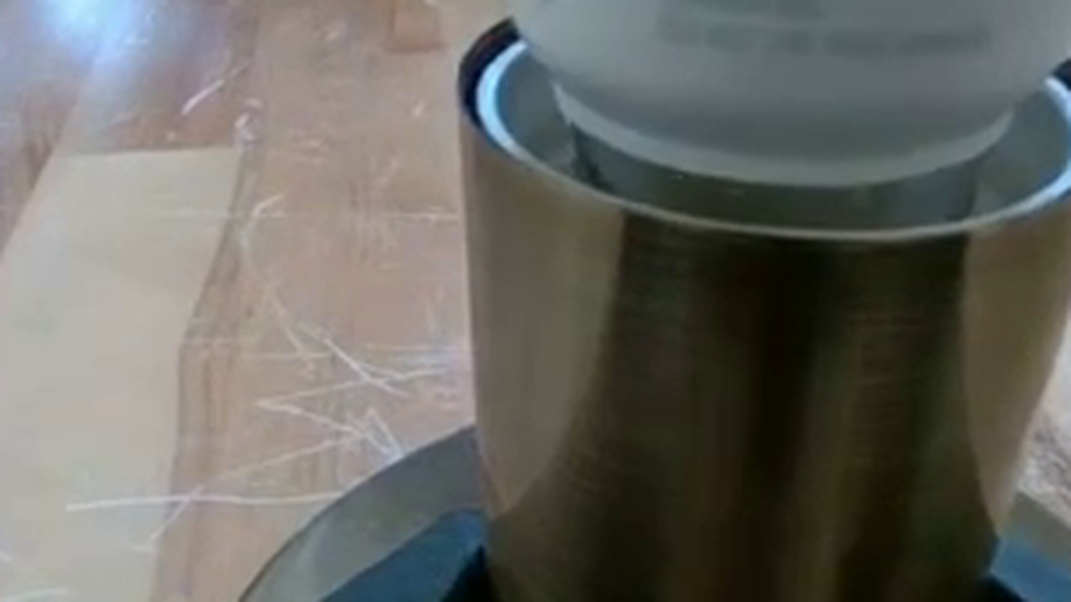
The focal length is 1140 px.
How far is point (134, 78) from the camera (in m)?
0.279
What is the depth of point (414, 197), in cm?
23.2
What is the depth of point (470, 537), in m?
0.097
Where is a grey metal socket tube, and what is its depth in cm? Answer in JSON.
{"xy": [768, 355], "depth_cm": 6.3}
